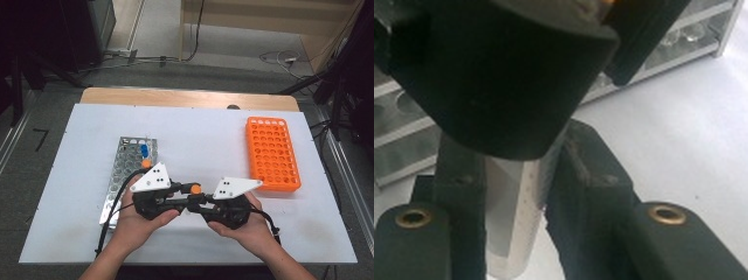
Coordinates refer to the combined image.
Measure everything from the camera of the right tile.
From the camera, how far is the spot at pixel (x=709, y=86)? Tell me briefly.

About 0.285 metres from the camera.

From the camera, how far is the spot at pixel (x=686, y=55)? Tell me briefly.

About 0.286 metres from the camera.

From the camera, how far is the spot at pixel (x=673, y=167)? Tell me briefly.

About 0.242 metres from the camera.

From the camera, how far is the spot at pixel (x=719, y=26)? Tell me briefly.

About 0.287 metres from the camera.

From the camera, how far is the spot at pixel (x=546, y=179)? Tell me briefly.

About 0.090 metres from the camera.

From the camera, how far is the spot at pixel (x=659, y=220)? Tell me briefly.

About 0.078 metres from the camera.

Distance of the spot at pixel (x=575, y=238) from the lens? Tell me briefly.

0.084 metres from the camera.

